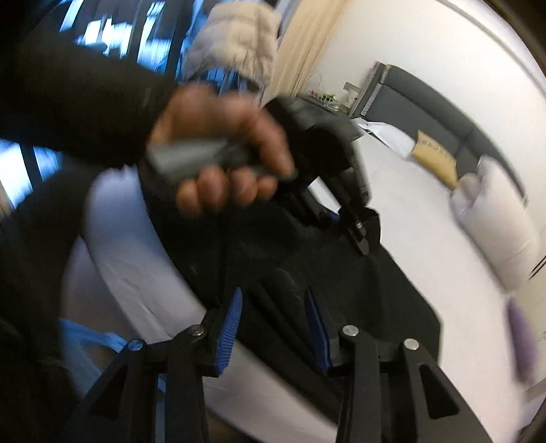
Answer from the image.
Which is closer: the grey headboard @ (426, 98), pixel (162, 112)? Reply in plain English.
It's pixel (162, 112).
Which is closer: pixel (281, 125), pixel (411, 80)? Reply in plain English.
It's pixel (281, 125).
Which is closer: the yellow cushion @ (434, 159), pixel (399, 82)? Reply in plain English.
It's the yellow cushion @ (434, 159).
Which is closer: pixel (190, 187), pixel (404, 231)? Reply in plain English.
It's pixel (190, 187).
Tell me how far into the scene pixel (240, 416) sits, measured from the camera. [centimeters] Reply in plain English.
Maybe 13.4 centimetres.
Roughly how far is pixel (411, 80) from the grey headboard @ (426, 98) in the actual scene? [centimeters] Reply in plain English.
About 21.3 centimetres.
